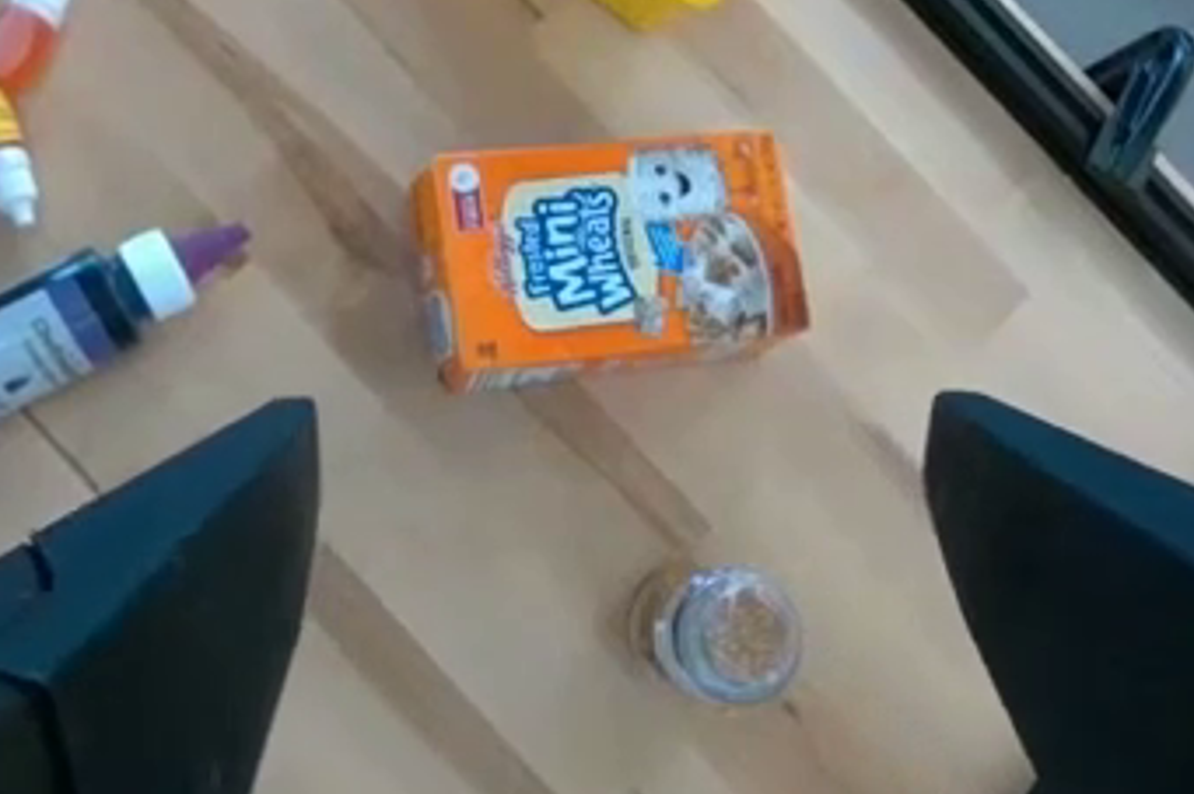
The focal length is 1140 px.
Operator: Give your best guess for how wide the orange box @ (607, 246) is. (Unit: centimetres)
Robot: 7cm
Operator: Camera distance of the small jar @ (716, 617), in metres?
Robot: 0.34m
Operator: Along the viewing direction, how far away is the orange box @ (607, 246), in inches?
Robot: 15in
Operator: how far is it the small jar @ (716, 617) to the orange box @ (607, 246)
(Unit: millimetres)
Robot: 120mm
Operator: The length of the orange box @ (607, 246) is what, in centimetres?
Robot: 13cm
